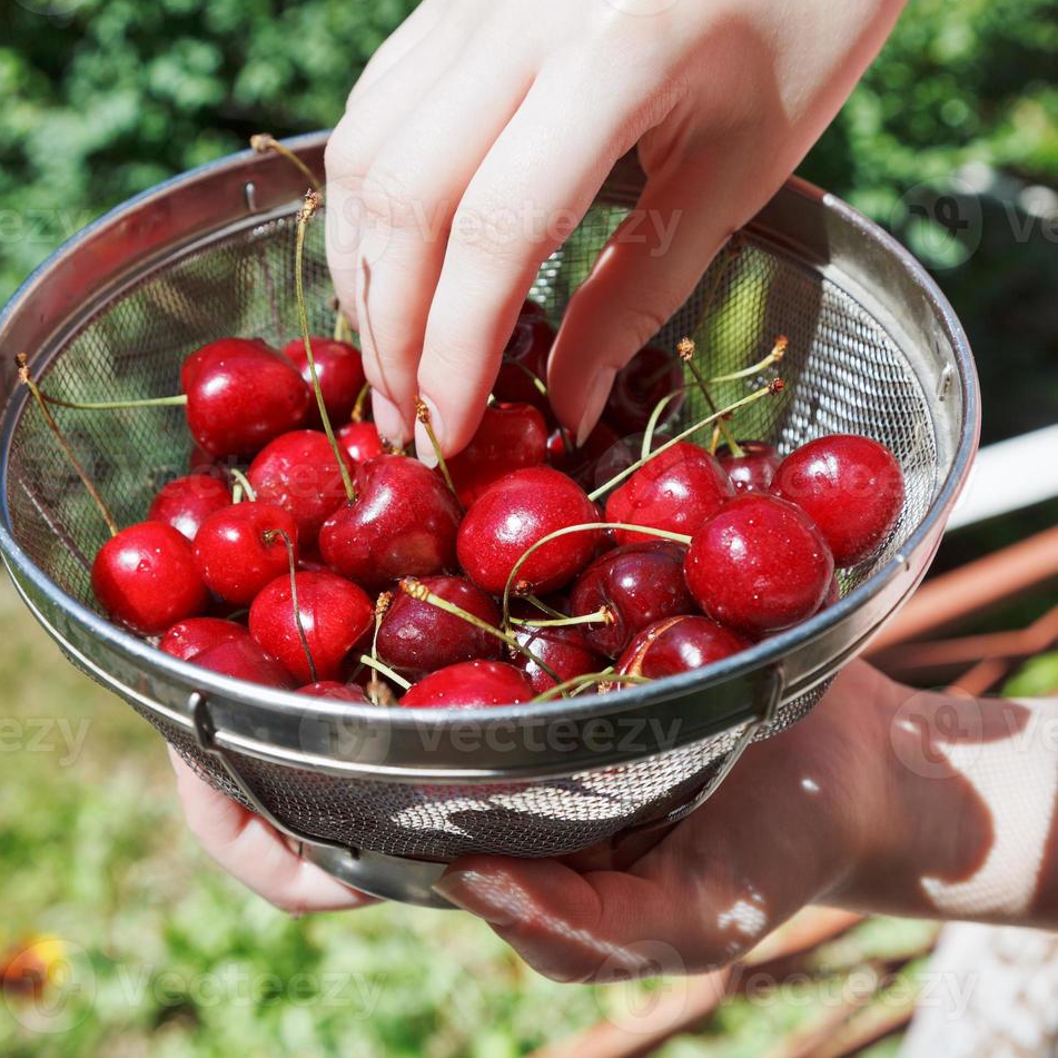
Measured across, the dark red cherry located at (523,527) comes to 3 centimeters.
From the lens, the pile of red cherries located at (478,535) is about 35 centimeters away.
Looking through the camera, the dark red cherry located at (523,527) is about 34 centimeters away.
